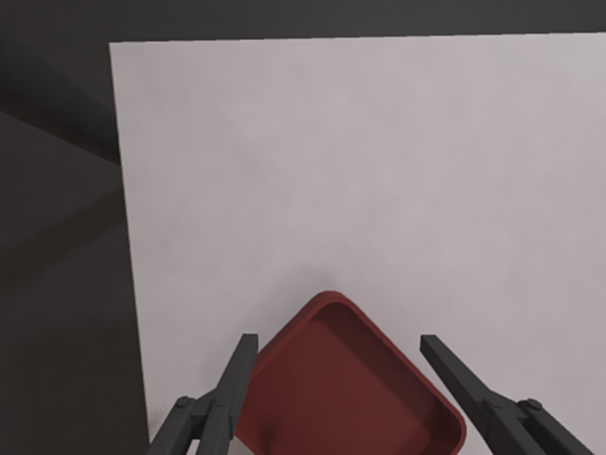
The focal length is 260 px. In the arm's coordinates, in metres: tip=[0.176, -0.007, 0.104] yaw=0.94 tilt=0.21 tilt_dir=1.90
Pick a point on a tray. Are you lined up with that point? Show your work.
Tray: pixel (343, 391)
Spot straight below the gripper: (317, 307)
Gap right in the image ≈ 0.030 m
Gap up in the image ≈ -0.088 m
Image right, in the arm's axes = (cos(yaw), sin(yaw)) = (cos(0.94), sin(0.94)) = (0.590, 0.808)
Image up, in the arm's axes = (-sin(yaw), cos(yaw)) = (-0.808, 0.590)
Move = gap right * image right + gap up * image up = 0.030 * (0.590, 0.808) + (-0.088) * (-0.808, 0.590) = (0.089, -0.028) m
Target = tip + move = (0.176, -0.007) + (0.089, -0.028) = (0.265, -0.035) m
Distance to move = sqrt(0.089^2 + (-0.028)^2) = 0.093 m
Lined up (within 0.02 m)? 0.093 >= 0.02, so no
